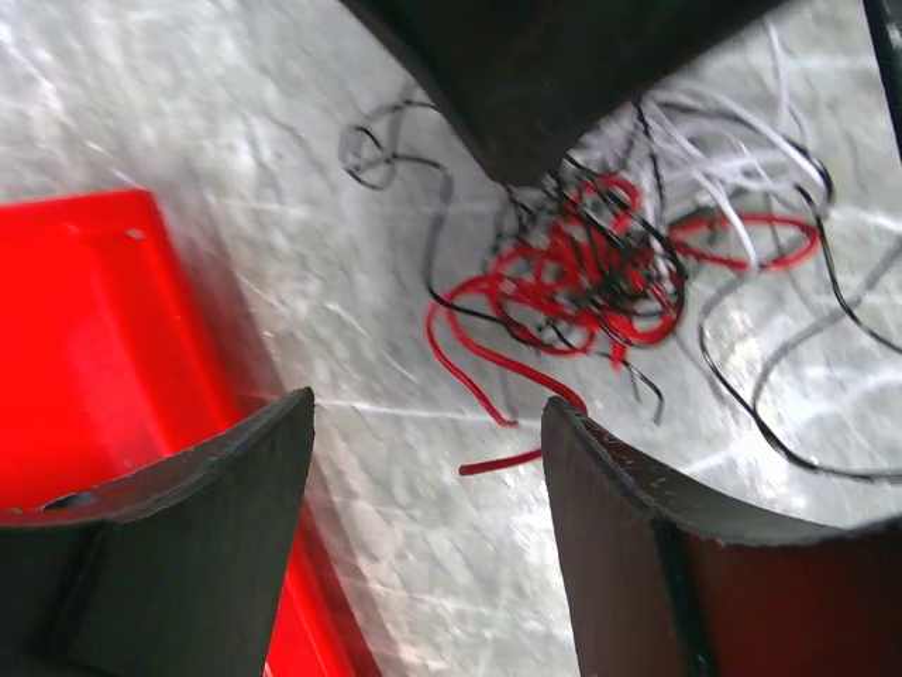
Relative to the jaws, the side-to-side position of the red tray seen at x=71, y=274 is 14.4 cm left.
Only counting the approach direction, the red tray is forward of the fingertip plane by 7.5 cm.
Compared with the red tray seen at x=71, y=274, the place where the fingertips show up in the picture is lower.
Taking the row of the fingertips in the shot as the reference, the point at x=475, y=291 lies above it.
